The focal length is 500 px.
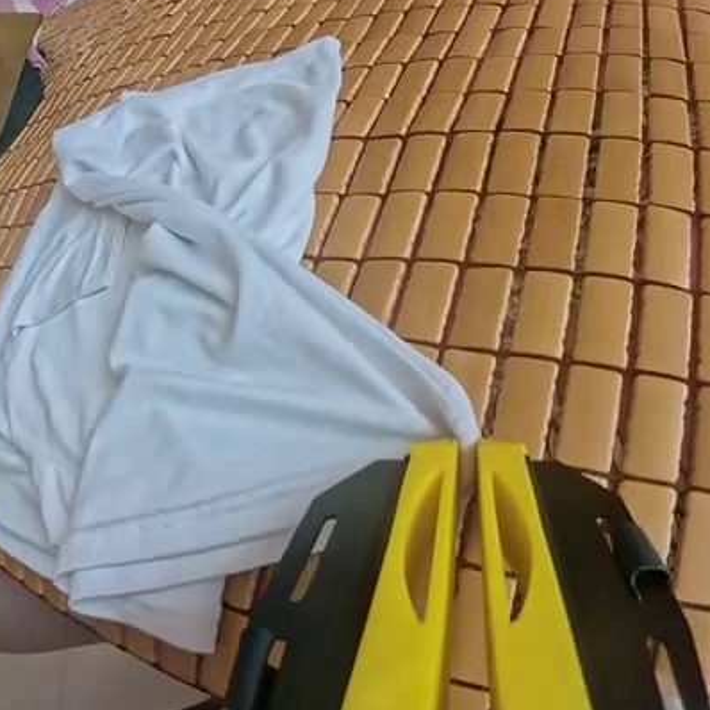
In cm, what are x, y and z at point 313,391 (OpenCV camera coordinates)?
(-1.7, 1.4, 19.9)

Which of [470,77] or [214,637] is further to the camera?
[470,77]

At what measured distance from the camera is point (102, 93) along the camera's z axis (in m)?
0.44

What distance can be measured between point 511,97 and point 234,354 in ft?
0.62

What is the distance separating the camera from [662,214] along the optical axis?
0.18 meters

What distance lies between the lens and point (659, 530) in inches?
5.26

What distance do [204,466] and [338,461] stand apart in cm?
5.9

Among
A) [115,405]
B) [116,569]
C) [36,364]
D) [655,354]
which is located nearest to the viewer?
[655,354]

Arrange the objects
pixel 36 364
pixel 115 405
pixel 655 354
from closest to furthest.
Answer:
pixel 655 354
pixel 115 405
pixel 36 364

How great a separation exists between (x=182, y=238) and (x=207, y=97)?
5.33 inches

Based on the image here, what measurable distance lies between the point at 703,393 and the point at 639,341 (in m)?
0.03

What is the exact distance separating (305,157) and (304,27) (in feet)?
0.59

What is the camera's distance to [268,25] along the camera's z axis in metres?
0.38

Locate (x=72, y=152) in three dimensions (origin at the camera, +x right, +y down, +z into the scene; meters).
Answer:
(-0.217, -0.156, 0.345)

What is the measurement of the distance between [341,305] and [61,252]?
0.23 metres

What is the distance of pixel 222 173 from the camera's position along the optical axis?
11.09 inches

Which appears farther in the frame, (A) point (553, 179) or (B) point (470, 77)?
(B) point (470, 77)

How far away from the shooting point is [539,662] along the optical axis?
5.8 centimetres

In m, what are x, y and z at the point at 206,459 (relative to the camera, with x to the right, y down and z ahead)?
(-0.062, 0.041, 0.203)

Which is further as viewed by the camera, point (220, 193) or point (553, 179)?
point (220, 193)

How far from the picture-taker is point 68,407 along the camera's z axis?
0.25 metres

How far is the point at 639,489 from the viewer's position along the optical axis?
14.2 centimetres

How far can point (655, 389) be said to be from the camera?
0.503 feet
